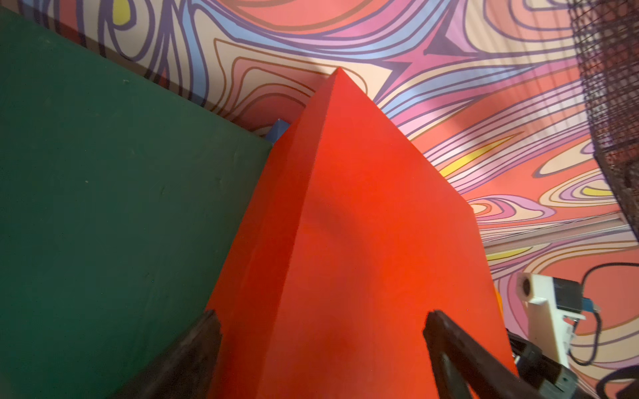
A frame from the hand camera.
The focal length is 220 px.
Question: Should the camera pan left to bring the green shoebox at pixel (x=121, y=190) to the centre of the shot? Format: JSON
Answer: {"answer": "yes"}

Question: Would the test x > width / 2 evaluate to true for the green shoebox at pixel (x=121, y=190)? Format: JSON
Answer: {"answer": "no"}

